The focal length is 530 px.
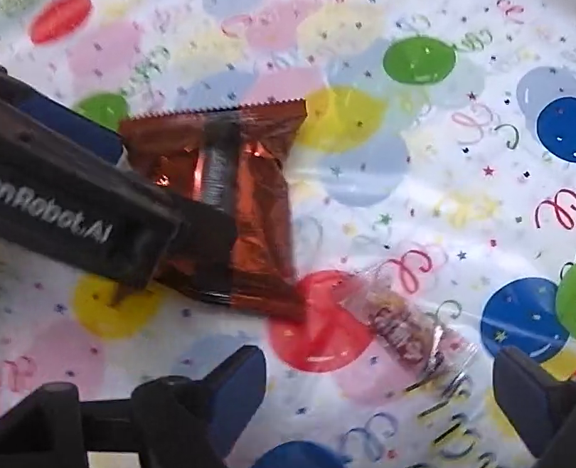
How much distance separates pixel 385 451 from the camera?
209mm

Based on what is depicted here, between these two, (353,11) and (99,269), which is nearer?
(99,269)

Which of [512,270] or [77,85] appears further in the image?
[77,85]

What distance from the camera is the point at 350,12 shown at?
1.015ft

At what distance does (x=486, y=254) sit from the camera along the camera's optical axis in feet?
0.79

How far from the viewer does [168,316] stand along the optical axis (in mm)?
238

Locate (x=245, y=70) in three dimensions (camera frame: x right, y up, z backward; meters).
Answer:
(-0.026, 0.093, -0.293)

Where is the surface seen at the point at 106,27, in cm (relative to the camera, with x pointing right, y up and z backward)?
(-12.3, 13.2, -31.5)

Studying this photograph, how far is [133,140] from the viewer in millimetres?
231

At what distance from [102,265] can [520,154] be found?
0.23 meters

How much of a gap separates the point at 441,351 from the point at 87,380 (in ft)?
0.53

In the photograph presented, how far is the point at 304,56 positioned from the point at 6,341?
0.733 feet

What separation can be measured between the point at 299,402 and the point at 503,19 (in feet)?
0.87

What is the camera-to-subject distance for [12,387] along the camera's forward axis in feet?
0.74

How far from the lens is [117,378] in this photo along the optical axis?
0.23 metres

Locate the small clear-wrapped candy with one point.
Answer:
[406,321]

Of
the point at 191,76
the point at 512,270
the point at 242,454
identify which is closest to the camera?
the point at 242,454

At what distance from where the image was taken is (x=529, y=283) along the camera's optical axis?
23.4 cm
